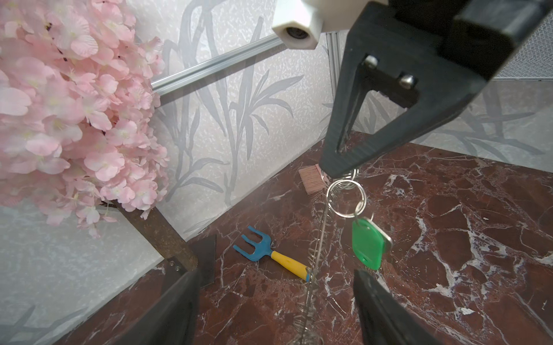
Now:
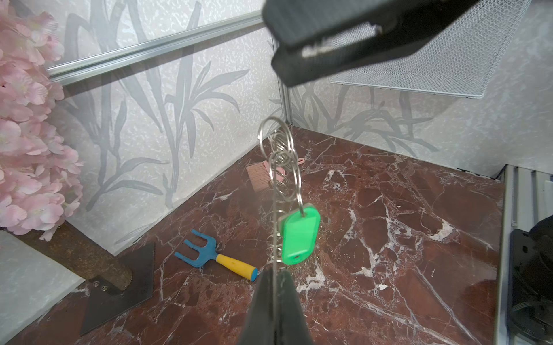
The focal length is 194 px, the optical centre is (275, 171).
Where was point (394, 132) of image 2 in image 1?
[474, 133]
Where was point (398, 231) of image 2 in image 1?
[487, 248]
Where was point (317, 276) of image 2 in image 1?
hidden
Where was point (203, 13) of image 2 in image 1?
[264, 26]
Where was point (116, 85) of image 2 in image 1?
[193, 95]
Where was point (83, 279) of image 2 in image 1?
[162, 259]
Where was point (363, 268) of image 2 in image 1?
[438, 286]
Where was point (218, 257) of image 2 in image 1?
[272, 254]
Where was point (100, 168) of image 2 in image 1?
[177, 166]
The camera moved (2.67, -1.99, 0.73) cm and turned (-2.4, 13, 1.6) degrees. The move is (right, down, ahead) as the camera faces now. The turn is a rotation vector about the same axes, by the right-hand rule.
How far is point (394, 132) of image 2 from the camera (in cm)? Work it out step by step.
Match in image 1: (474, 133)
Lens distortion: small
Corrected for the turn = (474, 133) rotated by (2.4, -13, -1.6) degrees = (400, 128)
Parallax in x = 400 - 394 = 6 px, too small to triangulate
Depth by eye: about 66.6 cm
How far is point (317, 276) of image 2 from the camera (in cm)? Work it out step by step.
Match in image 1: hidden, so can't triangulate
Depth by eye: about 39.8 cm
